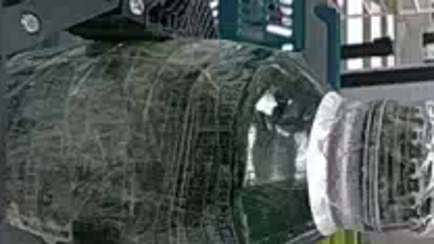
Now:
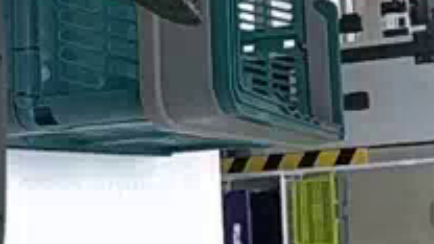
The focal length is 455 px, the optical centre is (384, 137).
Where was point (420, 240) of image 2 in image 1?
out of view
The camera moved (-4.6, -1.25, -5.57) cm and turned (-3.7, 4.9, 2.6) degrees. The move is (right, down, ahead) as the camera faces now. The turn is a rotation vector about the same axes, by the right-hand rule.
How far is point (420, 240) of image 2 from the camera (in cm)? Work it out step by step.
In image 1: out of view, so can't triangulate
Depth: about 220.1 cm
